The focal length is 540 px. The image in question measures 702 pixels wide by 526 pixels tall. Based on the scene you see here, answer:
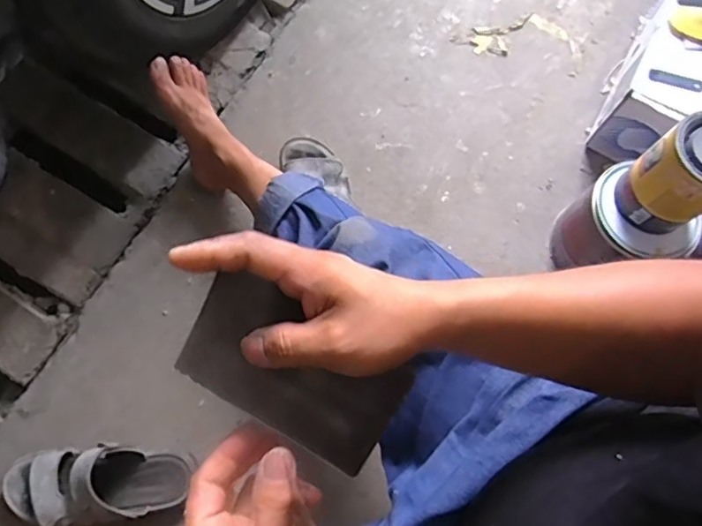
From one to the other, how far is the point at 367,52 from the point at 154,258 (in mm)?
546

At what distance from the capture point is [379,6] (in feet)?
3.465

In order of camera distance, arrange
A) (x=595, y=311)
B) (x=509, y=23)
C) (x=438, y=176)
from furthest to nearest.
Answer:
(x=509, y=23) → (x=438, y=176) → (x=595, y=311)

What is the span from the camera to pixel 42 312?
934 mm

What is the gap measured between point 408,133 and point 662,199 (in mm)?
446

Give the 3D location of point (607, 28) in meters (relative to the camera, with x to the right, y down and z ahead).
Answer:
(0.516, -0.471, 1.095)

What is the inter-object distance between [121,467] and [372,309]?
64.1cm

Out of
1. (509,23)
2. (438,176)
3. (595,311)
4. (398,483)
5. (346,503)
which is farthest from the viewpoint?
(509,23)

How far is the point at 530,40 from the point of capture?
3.523 ft

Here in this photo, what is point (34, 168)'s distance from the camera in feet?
3.186

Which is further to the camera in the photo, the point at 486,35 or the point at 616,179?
the point at 486,35

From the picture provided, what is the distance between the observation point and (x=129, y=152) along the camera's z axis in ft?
3.234

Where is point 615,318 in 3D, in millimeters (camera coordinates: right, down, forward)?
(153, 32, 316)

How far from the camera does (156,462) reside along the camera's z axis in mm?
779

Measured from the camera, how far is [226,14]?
0.987 meters

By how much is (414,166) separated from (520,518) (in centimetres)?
73.0

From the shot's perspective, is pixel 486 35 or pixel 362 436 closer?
pixel 362 436

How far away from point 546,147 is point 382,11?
408 mm

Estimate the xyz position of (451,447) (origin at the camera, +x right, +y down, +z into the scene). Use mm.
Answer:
(89, 163, 481)

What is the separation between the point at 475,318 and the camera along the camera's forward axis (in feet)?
1.018

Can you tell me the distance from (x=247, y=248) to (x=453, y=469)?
0.291 meters

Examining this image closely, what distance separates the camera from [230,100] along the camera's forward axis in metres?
1.004

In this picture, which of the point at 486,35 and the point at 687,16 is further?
the point at 486,35
